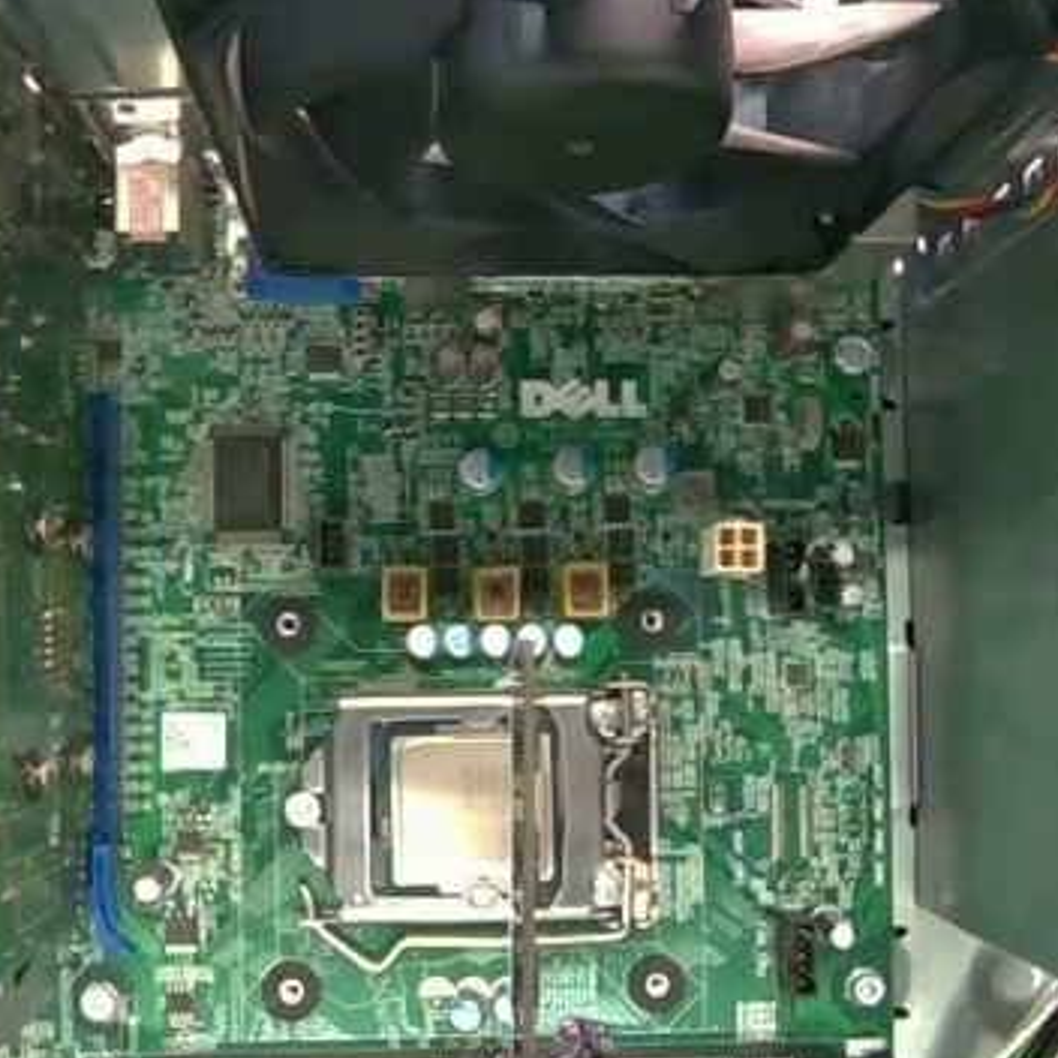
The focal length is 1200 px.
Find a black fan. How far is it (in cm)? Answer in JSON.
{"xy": [449, 88], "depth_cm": 14.5}
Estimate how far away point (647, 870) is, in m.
0.245
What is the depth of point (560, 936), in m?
0.242
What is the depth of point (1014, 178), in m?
0.201
